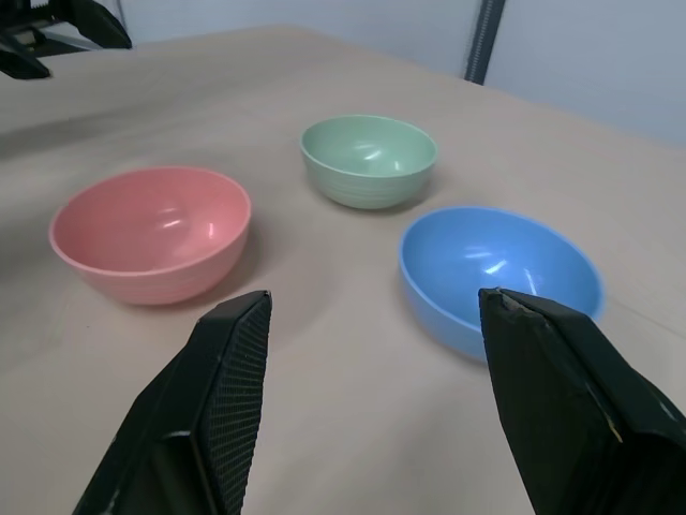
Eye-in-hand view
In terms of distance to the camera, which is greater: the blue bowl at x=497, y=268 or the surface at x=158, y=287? the blue bowl at x=497, y=268
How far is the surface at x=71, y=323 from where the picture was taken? 0.274 metres
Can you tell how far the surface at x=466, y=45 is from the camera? 0.859 metres
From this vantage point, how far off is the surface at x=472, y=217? 0.315 metres
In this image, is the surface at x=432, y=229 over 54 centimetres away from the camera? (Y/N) N
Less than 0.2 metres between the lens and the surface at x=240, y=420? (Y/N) Y
